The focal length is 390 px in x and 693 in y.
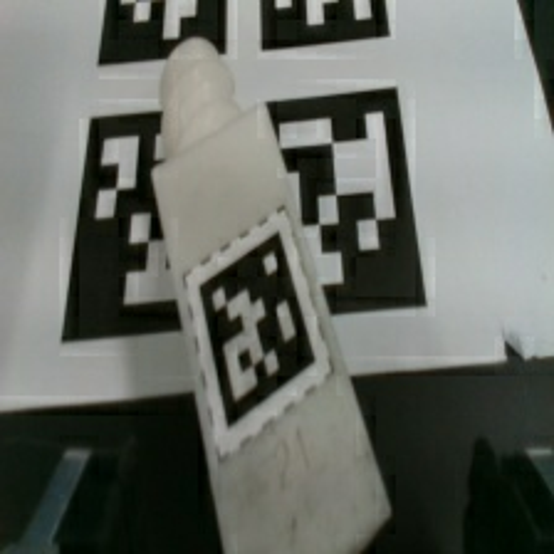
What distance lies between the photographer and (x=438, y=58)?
14.3cm

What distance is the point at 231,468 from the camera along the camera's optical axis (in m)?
0.076

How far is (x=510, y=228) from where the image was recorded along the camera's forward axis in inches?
4.84

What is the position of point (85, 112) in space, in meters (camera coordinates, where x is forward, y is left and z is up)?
(0.141, 0.070, 0.032)

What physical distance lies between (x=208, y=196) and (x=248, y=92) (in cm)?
5.5

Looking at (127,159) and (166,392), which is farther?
(127,159)

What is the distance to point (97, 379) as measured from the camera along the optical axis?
0.373ft

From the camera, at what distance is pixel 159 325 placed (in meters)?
0.118

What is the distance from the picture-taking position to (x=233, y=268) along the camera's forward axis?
0.290 feet

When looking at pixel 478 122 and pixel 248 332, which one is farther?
pixel 478 122

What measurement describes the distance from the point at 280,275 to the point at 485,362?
65 millimetres

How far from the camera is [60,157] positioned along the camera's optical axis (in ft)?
0.445

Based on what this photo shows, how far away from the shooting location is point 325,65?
0.470 ft

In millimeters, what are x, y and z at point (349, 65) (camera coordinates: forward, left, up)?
(143, -25, 43)

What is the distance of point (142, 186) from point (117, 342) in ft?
0.104

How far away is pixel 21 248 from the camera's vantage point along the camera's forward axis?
0.126 meters

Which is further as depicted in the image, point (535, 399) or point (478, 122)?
point (478, 122)

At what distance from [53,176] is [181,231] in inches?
2.76

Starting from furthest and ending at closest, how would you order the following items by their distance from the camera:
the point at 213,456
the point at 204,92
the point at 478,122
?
the point at 478,122 → the point at 204,92 → the point at 213,456

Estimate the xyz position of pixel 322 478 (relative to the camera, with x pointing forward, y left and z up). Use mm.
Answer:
(75, -8, -22)

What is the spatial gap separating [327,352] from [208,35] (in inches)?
3.83

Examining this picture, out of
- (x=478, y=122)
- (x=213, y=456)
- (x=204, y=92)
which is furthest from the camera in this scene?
(x=478, y=122)

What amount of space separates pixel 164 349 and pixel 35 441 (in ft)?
0.123
